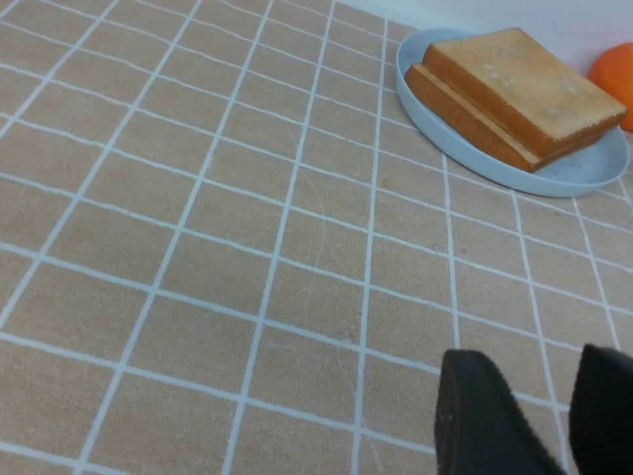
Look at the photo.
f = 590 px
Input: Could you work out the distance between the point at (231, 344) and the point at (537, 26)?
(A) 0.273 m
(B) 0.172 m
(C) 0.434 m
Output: (C)
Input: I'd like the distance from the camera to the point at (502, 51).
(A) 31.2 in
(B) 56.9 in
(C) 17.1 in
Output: (C)
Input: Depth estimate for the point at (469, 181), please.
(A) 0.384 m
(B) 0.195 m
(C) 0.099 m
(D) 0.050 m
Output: (A)
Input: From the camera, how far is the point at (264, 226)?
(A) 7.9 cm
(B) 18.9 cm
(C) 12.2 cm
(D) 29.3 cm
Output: (D)
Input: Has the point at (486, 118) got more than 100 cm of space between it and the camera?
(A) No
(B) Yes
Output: (A)
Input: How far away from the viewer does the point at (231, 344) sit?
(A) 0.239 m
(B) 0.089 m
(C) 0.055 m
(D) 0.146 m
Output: (A)
